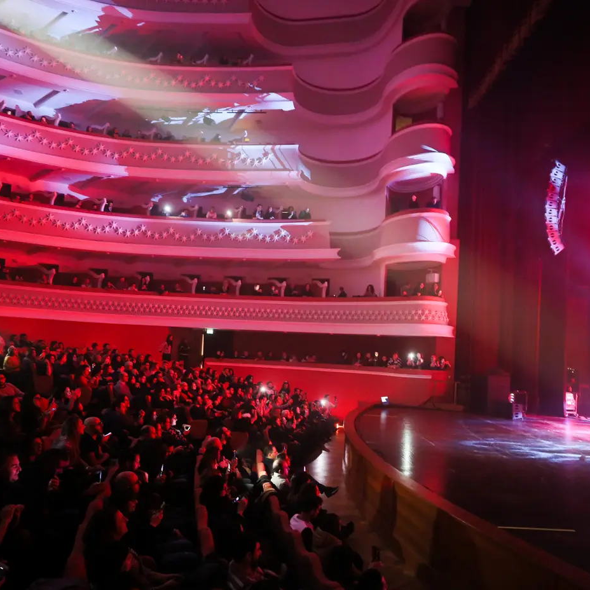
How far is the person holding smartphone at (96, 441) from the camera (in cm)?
412.5
